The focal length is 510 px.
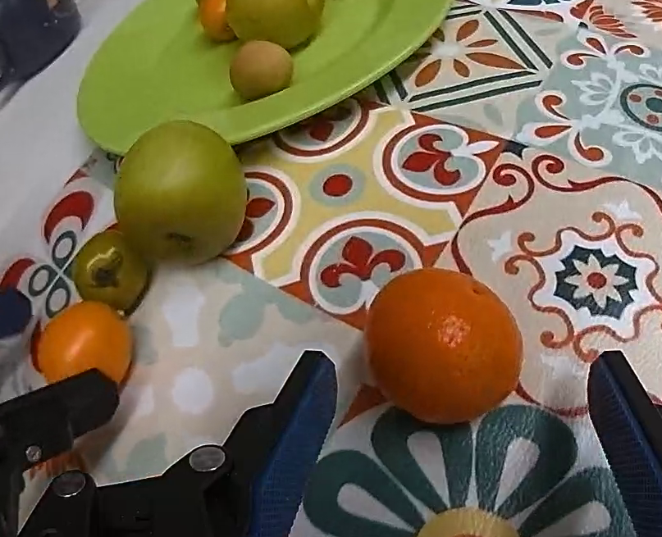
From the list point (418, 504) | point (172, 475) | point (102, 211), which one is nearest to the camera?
point (172, 475)

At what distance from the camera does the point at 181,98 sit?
0.238 meters

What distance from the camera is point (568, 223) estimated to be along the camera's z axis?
0.499 feet

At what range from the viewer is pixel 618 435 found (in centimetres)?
8.7

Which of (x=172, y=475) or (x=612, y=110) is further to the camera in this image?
(x=612, y=110)

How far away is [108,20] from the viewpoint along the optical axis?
1.158 ft

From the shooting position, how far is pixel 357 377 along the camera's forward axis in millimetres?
147

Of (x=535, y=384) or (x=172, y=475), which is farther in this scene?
(x=535, y=384)

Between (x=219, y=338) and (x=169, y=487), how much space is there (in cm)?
9.1

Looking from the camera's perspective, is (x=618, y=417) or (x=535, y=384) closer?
(x=618, y=417)

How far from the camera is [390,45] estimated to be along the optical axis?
196 millimetres

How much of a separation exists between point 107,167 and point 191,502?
0.205 metres

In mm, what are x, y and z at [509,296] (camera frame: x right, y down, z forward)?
(53, 9, 145)

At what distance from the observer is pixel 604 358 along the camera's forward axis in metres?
0.101

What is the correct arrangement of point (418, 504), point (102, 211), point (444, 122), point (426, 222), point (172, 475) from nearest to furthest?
point (172, 475)
point (418, 504)
point (426, 222)
point (444, 122)
point (102, 211)

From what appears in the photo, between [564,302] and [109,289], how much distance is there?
15.2 cm

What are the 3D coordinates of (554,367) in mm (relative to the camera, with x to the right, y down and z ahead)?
(61, 29, 130)

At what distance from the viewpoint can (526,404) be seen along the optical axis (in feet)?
0.419

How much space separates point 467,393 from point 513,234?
0.068 meters

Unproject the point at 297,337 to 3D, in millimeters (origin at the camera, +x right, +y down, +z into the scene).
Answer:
(-11, 22, 159)

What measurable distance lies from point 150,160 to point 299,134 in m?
0.073

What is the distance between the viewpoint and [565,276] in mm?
143

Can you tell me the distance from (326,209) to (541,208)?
7.5cm
